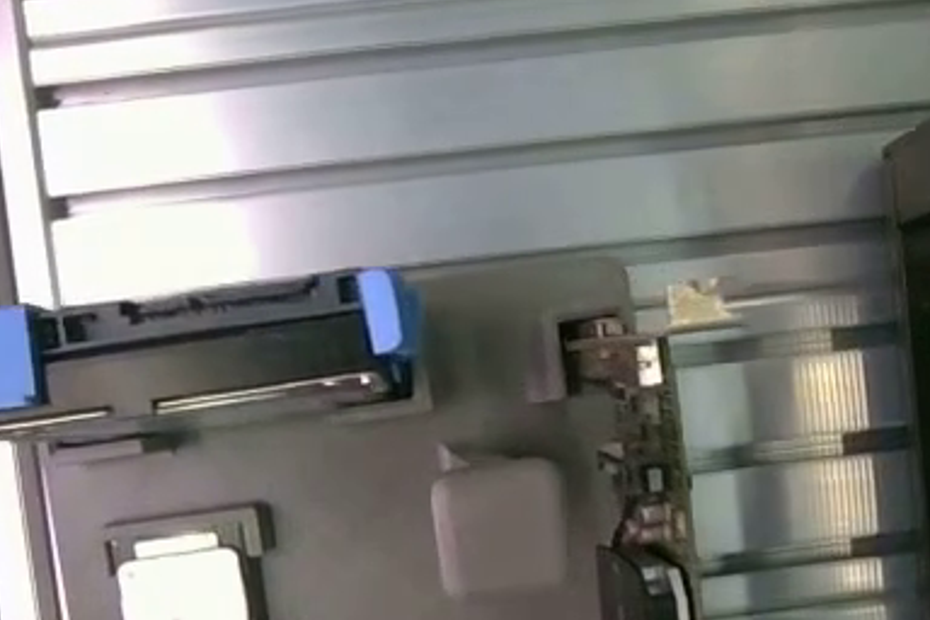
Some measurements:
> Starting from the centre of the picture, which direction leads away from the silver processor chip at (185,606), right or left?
Right.
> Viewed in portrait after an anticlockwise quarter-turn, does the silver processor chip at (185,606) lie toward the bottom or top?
Bottom.
